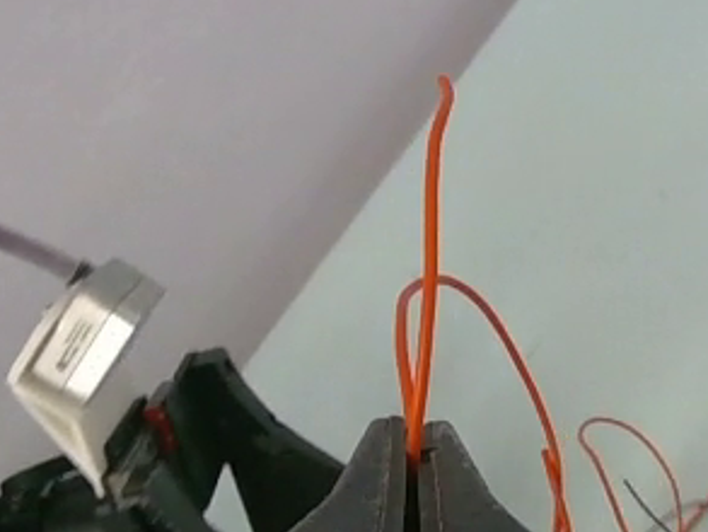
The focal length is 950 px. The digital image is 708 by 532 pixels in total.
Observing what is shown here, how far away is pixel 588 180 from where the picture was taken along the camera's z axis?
703mm

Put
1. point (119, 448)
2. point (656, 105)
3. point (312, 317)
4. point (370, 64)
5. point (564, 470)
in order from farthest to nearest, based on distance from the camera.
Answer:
point (370, 64) → point (312, 317) → point (656, 105) → point (564, 470) → point (119, 448)

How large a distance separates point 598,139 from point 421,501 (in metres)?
0.65

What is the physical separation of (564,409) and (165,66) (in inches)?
16.04

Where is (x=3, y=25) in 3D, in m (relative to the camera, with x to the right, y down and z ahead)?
(-0.242, -0.166, 0.684)

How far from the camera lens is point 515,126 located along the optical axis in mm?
781

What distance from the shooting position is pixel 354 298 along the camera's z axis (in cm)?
78.8

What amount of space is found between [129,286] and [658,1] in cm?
56.8

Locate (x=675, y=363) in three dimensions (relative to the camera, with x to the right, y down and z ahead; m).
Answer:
(0.201, 0.061, 0.576)

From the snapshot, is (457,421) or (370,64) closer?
(457,421)

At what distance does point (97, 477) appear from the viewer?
343 mm

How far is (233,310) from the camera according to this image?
872mm

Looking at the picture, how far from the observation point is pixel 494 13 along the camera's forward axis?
93.3 centimetres

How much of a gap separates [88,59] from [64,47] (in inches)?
0.78

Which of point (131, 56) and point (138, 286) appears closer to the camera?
point (138, 286)

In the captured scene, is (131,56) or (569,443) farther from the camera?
(131,56)

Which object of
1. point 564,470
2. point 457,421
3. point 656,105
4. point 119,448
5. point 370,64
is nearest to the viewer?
point 119,448

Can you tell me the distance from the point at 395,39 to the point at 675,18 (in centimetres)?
25.5

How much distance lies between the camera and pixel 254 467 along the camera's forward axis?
1.370 feet

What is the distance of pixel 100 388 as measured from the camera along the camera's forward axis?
1.113 feet

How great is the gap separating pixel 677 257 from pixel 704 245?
1.9cm

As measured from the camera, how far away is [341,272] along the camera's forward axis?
2.677 ft

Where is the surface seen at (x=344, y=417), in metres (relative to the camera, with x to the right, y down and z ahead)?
(-0.007, 0.116, 0.723)
